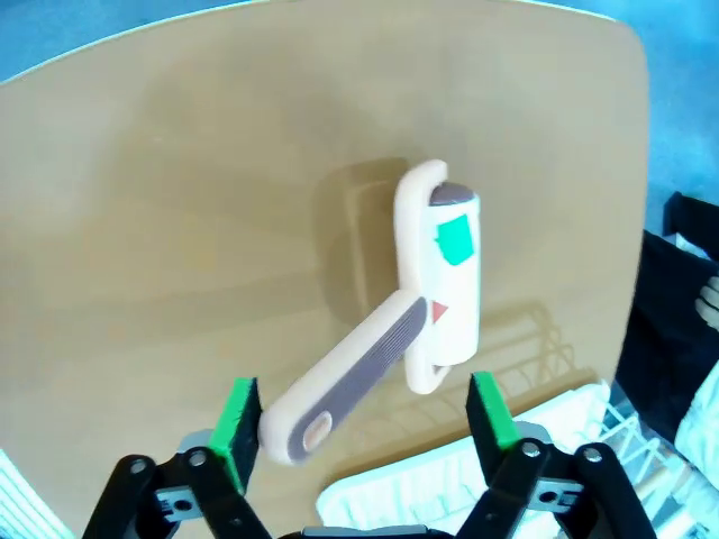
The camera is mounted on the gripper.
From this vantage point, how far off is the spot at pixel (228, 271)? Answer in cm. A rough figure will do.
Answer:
23 centimeters
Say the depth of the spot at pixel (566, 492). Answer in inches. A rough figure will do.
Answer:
3 inches
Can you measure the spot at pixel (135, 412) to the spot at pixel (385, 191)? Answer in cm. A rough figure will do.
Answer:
22 centimeters
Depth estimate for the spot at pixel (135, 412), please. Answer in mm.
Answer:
241 millimeters
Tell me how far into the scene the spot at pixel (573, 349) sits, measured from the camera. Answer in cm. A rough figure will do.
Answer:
34 centimeters
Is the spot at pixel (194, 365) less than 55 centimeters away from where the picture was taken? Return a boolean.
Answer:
true
